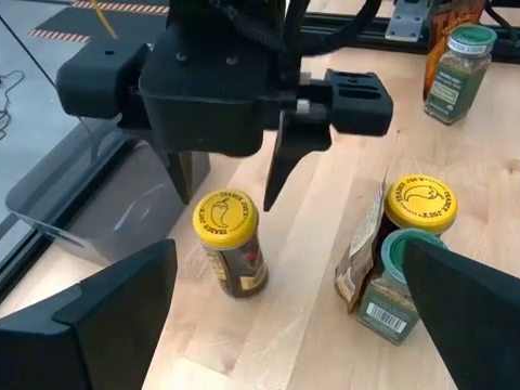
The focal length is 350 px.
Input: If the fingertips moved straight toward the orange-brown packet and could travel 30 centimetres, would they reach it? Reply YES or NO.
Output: YES
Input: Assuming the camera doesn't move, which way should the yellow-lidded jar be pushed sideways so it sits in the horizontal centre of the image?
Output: left
